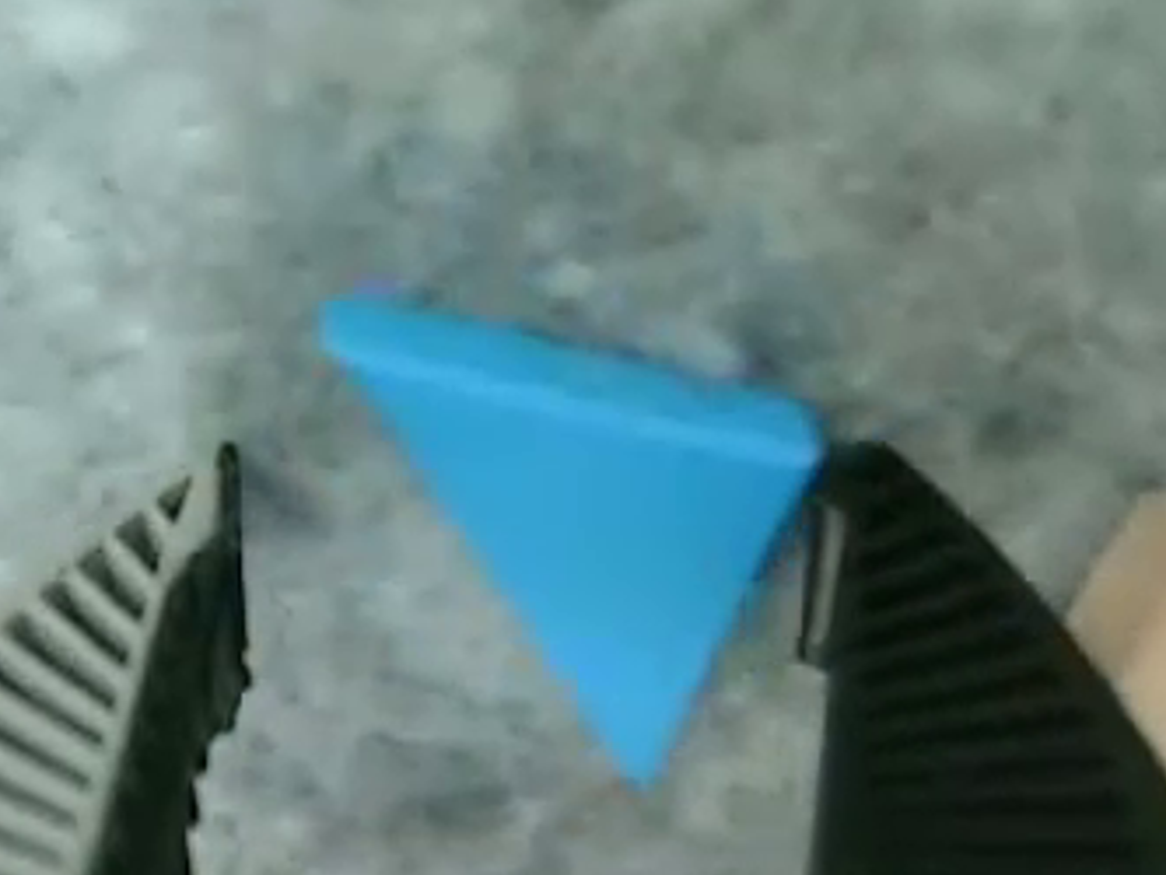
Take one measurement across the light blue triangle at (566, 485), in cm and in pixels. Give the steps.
Actual span: about 2.2 cm
Opposite edges: (474, 550), (712, 383)
Span in the image = sqrt((712 - 474)^2 + (550 - 383)^2) = 291 px
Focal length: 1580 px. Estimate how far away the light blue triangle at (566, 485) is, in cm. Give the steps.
Distance = focal length * actual span / span in the image = 1580 * 2.2 / 291 = 11.9 cm
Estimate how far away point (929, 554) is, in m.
0.106
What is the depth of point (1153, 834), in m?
0.084
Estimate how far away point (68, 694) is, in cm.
9.5
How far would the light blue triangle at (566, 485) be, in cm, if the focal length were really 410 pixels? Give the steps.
Distance = focal length * actual span / span in the image = 410 * 2.2 / 291 = 3.1 cm
